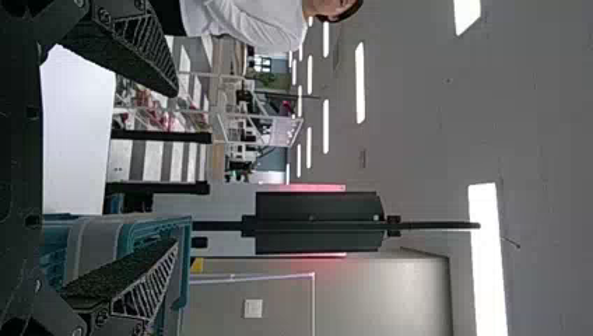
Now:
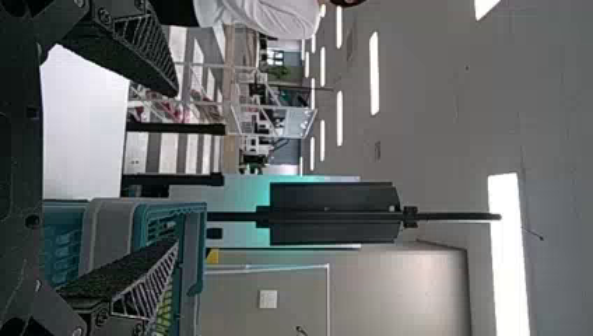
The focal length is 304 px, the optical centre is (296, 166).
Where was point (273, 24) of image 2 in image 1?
[260, 36]
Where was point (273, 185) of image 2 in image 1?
[259, 194]
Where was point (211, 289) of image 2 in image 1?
[196, 298]
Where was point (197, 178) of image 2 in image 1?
[182, 186]
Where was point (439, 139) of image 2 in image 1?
[422, 149]
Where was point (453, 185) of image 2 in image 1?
[436, 194]
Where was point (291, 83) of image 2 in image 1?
[278, 90]
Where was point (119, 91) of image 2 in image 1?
[104, 103]
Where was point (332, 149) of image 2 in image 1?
[318, 155]
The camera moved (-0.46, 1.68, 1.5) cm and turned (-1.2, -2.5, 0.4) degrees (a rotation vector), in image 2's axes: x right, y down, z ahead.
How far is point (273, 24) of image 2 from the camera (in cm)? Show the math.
Match in image 1: (260, 36)
Lens distortion: small
Without the rotation = (260, 36) rotated by (1.2, 2.5, -0.4) degrees = (272, 29)
Parallax in y = 29 - 24 = 5 px, too small to triangulate
Depth ≈ 130.5 cm
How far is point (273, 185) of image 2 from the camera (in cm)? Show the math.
Match in image 1: (259, 194)
Lens distortion: small
Without the rotation = (259, 194) rotated by (1.2, 2.5, -0.4) degrees = (273, 188)
Parallax in y = 188 - 185 = 3 px, too small to triangulate
Depth ≈ 166.5 cm
